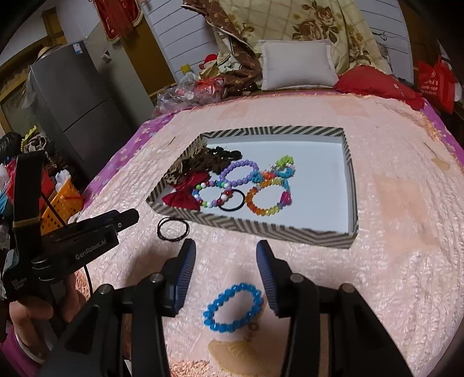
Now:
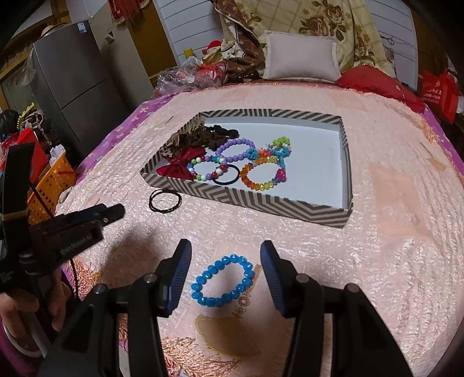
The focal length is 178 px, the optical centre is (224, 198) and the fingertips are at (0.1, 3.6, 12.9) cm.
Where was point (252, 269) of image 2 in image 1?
[261, 296]
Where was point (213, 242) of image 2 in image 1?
[222, 271]
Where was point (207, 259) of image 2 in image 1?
[218, 288]
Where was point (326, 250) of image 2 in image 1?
[333, 272]
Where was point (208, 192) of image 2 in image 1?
[214, 221]
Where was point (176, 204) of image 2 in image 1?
[184, 233]
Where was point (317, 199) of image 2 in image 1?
[323, 223]
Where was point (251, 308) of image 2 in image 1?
[261, 333]
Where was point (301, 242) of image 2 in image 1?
[308, 266]
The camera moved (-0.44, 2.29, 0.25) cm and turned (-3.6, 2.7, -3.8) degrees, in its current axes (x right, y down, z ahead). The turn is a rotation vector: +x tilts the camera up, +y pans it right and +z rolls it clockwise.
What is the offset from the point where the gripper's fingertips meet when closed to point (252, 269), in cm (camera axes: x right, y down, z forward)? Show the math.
Same point in image 1: (261, 296)
Lens distortion: too large to triangulate
Depth by eye ≈ 17.7 cm
Right of the camera ≈ 3.0 cm
Down from the camera ≈ 7.6 cm
From the fingertips = (right, down, depth) - fingertips = (3.0, 7.6, 17.7) - (0.1, 3.6, 12.9) = (2.9, 4.0, 4.8) cm
Between the fingers? no
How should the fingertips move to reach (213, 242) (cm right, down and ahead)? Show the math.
Same point in image 1: (222, 271)
Lens distortion: too large to triangulate
Depth by eye ≈ 21.1 cm
Right of the camera ≈ -1.3 cm
Down from the camera ≈ 5.4 cm
From the fingertips = (right, down, depth) - fingertips = (-1.3, 5.4, 21.1) - (0.1, 3.6, 12.9) = (-1.4, 1.8, 8.2) cm
Between the fingers? no
